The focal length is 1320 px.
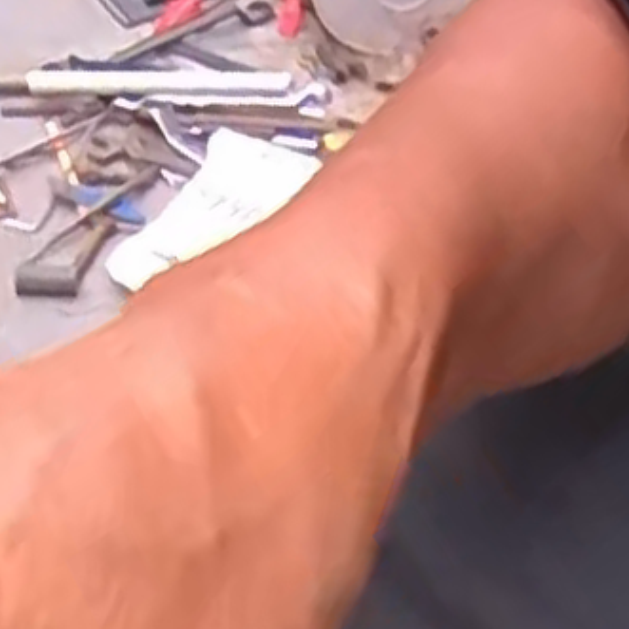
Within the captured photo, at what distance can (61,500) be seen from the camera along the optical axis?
0.145 meters

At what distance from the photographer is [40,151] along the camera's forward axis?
1.111m

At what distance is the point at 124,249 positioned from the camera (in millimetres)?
1010

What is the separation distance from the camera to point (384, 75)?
1255 mm

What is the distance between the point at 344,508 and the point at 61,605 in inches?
1.57

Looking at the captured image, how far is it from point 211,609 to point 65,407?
29 mm

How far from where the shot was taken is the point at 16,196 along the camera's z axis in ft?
3.513

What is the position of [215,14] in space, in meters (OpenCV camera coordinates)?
(-0.099, -0.301, 1.299)

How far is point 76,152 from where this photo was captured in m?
1.110

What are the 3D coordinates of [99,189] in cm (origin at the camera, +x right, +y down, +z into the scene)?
(-17.8, -10.3, 108.0)

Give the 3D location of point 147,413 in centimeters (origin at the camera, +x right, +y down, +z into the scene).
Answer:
(-2.0, 1.1, 15.7)

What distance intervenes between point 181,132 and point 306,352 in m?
0.970

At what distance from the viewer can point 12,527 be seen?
0.467ft

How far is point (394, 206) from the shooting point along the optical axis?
0.697ft

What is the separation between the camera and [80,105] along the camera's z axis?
1.147 meters
